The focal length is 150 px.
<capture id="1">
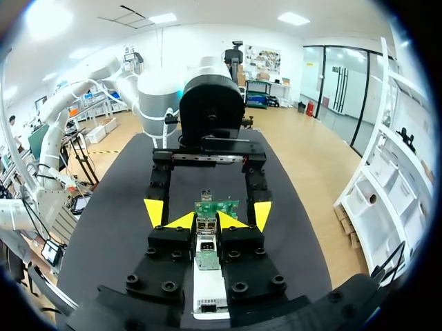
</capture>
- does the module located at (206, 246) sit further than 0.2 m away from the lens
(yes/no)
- no
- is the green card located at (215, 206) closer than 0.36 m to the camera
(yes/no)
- yes
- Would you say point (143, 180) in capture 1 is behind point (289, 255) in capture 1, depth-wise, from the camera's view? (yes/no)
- yes
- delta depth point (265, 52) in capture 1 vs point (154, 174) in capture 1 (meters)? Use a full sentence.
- Taking point (154, 174) in capture 1 as the reference, point (265, 52) in capture 1 is farther away by 2.986 m.
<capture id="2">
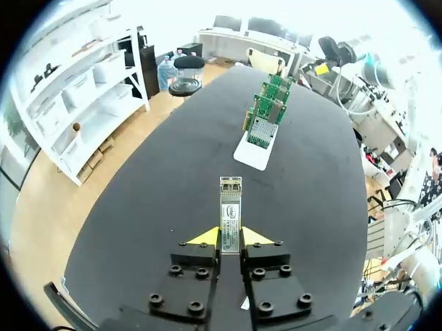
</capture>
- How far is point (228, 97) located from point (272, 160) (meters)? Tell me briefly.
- From point (228, 97) to point (272, 160) it is 0.290 m.
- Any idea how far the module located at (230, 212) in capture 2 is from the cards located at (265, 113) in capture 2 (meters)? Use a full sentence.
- Going straight from the module located at (230, 212) in capture 2 to the cards located at (265, 113) in capture 2 covers 0.226 m.
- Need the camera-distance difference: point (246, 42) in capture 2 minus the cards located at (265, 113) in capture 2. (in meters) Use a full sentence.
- The depth of point (246, 42) in capture 2 exceeds that of the cards located at (265, 113) in capture 2 by 1.996 m.
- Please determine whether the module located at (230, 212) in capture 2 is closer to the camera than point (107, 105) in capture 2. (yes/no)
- yes
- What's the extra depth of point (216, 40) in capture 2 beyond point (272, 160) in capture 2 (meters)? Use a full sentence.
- The distance from the camera to point (216, 40) in capture 2 exceeds that to point (272, 160) in capture 2 by 2.108 m.
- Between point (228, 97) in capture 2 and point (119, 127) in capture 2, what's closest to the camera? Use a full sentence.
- For point (228, 97) in capture 2 versus point (119, 127) in capture 2, closer to the camera is point (228, 97) in capture 2.
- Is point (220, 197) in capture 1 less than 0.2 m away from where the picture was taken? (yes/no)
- no
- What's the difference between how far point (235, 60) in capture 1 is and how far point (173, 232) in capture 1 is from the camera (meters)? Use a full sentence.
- The camera's distance to point (235, 60) in capture 1 is greater than its distance to point (173, 232) in capture 1 by 1.776 m.
